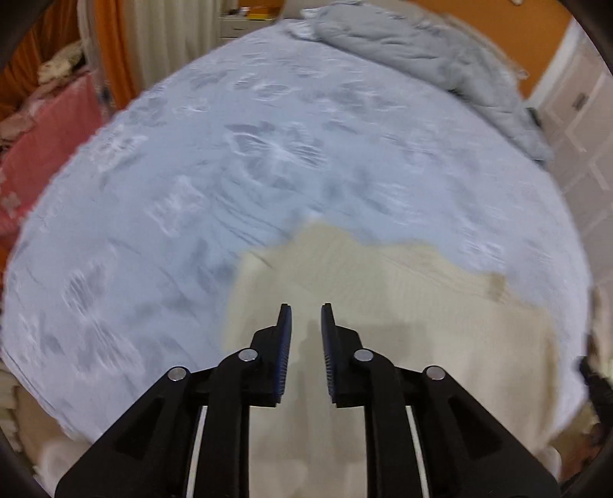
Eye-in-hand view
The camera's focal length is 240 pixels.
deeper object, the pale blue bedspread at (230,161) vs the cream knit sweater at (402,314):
the pale blue bedspread
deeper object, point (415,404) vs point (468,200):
point (468,200)
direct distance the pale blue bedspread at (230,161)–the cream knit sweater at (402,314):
260 millimetres
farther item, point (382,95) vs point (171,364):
point (382,95)
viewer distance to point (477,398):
175 millimetres
